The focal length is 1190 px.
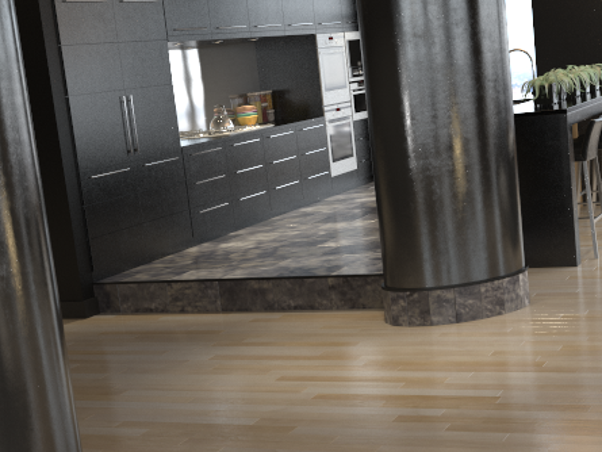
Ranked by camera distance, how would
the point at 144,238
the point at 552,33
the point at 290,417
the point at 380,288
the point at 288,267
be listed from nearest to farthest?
1. the point at 290,417
2. the point at 380,288
3. the point at 288,267
4. the point at 144,238
5. the point at 552,33

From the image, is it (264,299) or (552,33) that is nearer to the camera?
(264,299)

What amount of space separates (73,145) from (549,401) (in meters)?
4.29

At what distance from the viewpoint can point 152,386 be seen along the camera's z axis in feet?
20.3

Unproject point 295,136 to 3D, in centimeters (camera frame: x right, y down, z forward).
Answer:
(-5, -85, 1148)

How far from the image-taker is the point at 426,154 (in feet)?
22.1

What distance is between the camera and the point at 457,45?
6700mm

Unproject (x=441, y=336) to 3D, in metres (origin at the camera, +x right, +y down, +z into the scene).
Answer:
(0.78, 0.61, 6.58)

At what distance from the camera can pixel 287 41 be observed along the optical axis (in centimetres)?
1216

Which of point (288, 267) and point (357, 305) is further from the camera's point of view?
point (288, 267)

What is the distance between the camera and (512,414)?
16.5ft

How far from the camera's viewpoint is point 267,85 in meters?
12.3

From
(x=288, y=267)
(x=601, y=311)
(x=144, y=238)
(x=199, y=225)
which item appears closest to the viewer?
(x=601, y=311)

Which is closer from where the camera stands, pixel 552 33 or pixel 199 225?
pixel 199 225

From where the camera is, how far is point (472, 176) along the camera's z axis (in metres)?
6.80

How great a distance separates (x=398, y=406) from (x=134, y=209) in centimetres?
405

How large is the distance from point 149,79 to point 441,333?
3.61m

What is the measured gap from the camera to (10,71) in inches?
138

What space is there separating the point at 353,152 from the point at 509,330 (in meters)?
6.40

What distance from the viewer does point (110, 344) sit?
289 inches

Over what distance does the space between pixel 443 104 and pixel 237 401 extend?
6.95ft

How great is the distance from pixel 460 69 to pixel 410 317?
1.42 metres

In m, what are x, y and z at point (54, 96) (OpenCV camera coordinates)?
(-1.66, -0.87, 8.11)
